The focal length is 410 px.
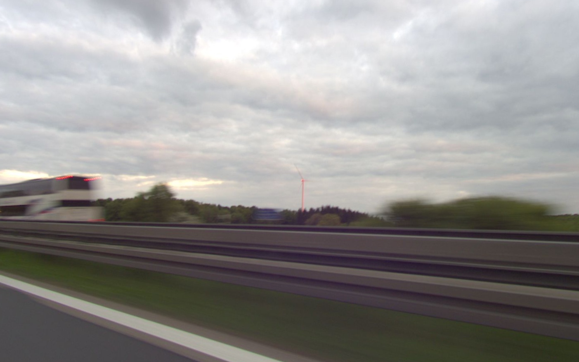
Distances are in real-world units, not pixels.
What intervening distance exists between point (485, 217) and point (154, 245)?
14.3m

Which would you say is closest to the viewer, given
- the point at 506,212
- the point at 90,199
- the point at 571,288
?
the point at 571,288

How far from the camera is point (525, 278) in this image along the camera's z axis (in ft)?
16.8

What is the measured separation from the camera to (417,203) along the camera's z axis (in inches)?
828

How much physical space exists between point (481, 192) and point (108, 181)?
2340 centimetres

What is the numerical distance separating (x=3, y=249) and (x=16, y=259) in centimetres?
247

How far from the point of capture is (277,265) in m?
11.8

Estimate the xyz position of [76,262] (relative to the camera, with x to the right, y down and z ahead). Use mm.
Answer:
(-5218, 1955, 10230)

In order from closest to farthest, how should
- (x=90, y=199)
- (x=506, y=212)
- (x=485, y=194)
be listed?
(x=506, y=212), (x=485, y=194), (x=90, y=199)

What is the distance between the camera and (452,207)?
832 inches

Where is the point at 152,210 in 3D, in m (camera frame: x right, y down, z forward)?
(-13.37, 2.82, 40.90)

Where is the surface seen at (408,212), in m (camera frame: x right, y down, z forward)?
(6.36, 1.64, 21.74)

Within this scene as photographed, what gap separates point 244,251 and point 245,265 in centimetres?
353

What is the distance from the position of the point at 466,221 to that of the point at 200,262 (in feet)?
46.6

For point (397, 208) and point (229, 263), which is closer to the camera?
point (229, 263)

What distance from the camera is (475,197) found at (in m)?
21.9

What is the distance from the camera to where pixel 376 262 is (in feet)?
20.4

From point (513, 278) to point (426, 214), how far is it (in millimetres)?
16591

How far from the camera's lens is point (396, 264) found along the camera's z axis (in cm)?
632

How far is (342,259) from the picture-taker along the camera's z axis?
6.98 metres

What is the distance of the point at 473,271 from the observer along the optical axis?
550 centimetres

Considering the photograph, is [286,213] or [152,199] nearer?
[286,213]

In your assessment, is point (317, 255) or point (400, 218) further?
point (400, 218)
